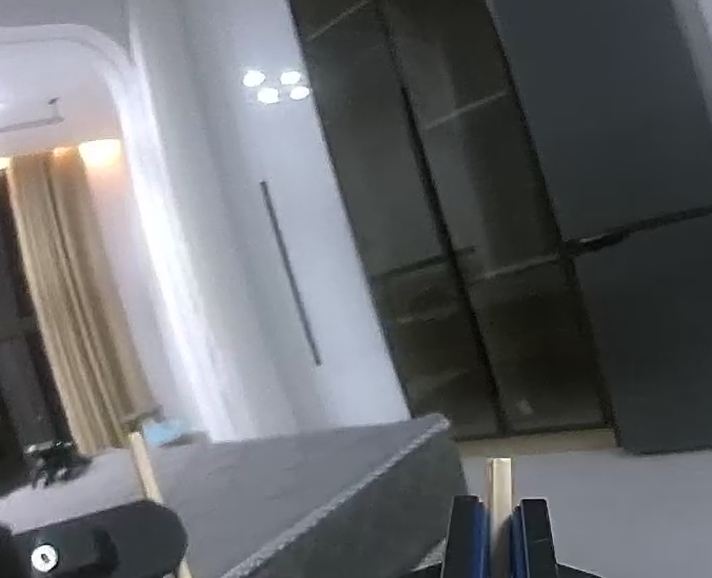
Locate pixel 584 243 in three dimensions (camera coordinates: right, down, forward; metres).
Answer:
(0.600, -0.126, 1.646)

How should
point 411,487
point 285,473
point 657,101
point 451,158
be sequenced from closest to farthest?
point 411,487 < point 285,473 < point 657,101 < point 451,158

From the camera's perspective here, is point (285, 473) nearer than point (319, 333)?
Yes

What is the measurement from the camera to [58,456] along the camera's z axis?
196.5cm

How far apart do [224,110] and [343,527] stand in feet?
7.11

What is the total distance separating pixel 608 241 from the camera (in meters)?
1.60

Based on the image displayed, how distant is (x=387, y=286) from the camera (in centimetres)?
227.9

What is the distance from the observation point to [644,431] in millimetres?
1643

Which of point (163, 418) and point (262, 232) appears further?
point (163, 418)

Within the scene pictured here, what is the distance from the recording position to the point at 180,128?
2.71 m

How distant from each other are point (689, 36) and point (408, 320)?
131.2 centimetres

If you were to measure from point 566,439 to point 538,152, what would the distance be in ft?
2.94

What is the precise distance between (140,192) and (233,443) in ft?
5.47

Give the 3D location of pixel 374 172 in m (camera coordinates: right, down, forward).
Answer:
(0.055, -0.398, 2.202)

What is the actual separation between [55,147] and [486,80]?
321.5cm

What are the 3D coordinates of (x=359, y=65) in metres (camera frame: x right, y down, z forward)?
(-0.012, -0.764, 2.147)

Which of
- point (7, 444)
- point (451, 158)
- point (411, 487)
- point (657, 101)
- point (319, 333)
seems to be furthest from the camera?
point (7, 444)

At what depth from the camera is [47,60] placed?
9.012 feet

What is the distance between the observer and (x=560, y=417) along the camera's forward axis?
1.95 metres

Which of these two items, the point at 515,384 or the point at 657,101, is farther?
the point at 515,384

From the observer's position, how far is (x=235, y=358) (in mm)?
2702

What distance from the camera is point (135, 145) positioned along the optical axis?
9.111 feet

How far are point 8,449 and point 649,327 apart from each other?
3863 millimetres
